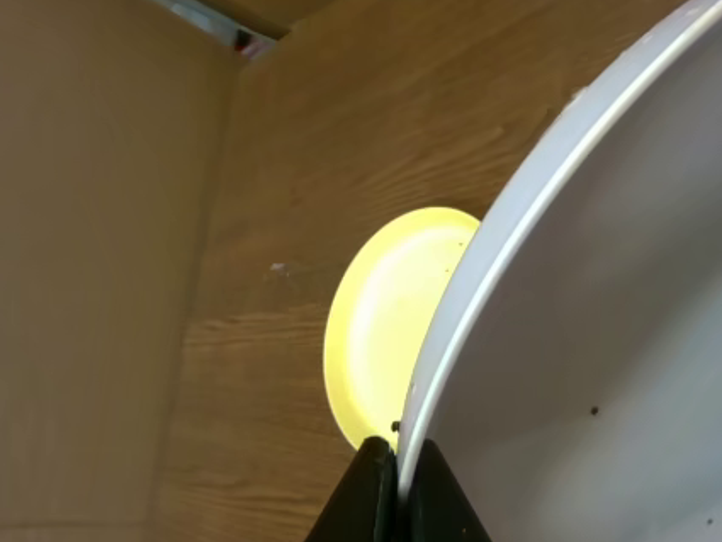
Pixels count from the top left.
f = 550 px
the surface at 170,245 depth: 717 millimeters.
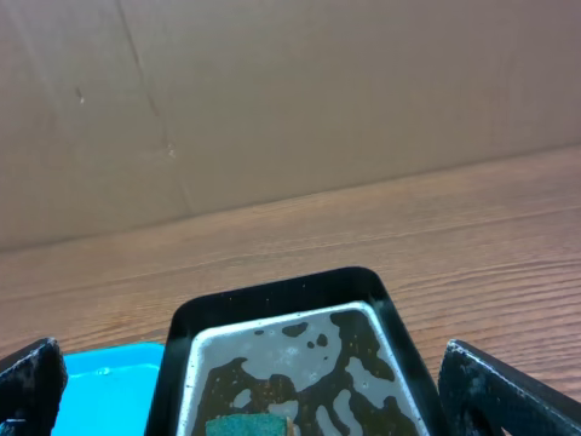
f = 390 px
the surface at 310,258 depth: 472 millimeters.
